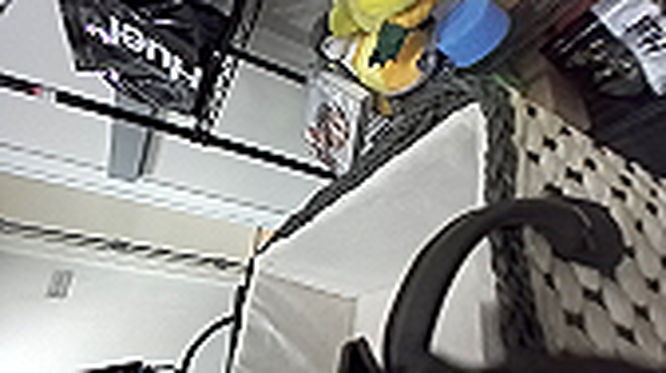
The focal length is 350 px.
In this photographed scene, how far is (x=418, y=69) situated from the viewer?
0.668m

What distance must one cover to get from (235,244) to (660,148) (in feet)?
9.228

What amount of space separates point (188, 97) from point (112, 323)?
2.641m

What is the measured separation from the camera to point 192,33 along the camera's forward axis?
2.107ft

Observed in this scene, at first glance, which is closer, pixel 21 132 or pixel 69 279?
pixel 21 132

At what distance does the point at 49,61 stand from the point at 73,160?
62.5cm

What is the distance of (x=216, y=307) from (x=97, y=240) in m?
1.115

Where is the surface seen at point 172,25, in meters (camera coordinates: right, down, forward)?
(-0.276, -0.300, 0.631)

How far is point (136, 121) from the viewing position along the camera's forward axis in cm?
80.4

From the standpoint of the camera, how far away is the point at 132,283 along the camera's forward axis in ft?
9.235

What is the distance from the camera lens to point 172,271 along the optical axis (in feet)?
9.701

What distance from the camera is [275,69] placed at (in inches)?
43.04

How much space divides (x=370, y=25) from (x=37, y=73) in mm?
1148

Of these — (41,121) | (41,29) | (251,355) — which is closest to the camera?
(251,355)

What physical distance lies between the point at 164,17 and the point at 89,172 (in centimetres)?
134.7

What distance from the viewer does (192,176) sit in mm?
1708

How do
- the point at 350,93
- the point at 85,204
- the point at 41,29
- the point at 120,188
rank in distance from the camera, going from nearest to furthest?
the point at 350,93
the point at 41,29
the point at 120,188
the point at 85,204

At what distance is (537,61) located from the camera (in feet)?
2.595

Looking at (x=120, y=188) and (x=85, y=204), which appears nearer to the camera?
(x=120, y=188)

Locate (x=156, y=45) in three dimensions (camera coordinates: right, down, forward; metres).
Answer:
(-0.304, -0.262, 0.629)

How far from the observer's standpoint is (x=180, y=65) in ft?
2.138

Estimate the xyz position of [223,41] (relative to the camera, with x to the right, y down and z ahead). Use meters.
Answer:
(-0.191, -0.284, 0.663)

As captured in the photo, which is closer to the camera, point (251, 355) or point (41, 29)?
point (251, 355)
